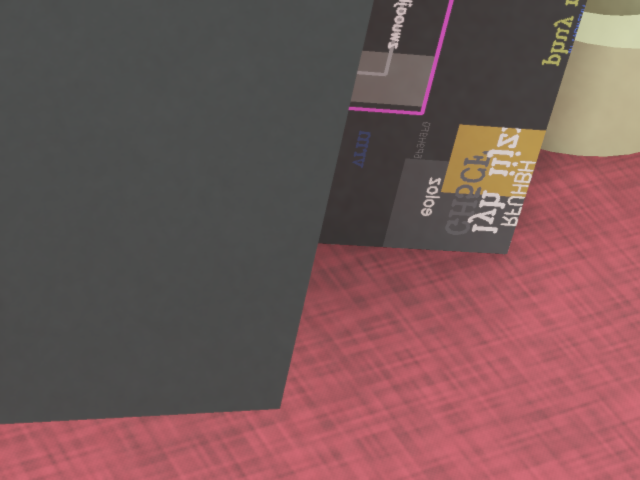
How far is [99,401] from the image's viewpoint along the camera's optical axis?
1.438 ft

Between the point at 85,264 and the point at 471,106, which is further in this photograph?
the point at 471,106

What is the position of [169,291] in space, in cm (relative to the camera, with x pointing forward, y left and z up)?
(42.0, 3.3, -1.1)

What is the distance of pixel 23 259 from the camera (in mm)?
404

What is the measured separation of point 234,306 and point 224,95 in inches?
2.38

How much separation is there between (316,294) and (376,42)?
0.086m

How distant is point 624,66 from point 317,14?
0.306 metres

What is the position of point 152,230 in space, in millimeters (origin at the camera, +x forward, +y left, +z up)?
(407, 36, 2)

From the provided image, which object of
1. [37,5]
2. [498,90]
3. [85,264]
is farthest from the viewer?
[498,90]

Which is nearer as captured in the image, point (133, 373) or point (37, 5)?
point (37, 5)

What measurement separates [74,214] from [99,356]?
0.043 m

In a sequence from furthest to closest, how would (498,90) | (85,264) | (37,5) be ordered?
(498,90)
(85,264)
(37,5)

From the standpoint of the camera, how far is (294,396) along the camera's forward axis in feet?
1.876

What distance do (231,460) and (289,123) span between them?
0.578 feet

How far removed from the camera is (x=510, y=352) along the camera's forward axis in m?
0.603

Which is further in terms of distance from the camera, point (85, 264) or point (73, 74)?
point (85, 264)

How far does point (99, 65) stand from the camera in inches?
14.75

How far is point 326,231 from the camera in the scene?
2.045 feet

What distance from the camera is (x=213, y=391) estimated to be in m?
0.445

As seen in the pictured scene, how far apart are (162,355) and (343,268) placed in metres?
0.193

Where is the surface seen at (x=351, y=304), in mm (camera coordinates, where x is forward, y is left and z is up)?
(608, -10, -21)

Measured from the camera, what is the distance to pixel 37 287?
41.0cm

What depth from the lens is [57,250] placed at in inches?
15.92
